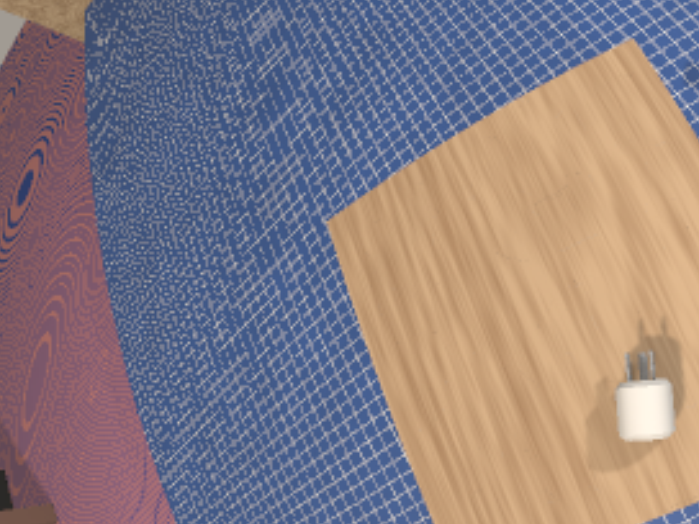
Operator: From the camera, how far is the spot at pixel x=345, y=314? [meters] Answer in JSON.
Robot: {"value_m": 0.395}
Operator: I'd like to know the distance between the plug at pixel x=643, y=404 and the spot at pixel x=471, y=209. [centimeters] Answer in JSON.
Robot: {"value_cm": 16.6}
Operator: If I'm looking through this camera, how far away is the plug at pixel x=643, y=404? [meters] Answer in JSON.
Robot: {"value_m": 0.232}
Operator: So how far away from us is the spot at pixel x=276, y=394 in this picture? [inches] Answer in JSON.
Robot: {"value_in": 16.7}
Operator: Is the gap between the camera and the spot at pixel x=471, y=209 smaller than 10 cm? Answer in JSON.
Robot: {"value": false}
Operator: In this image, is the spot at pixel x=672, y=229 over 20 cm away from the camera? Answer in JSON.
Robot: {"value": true}
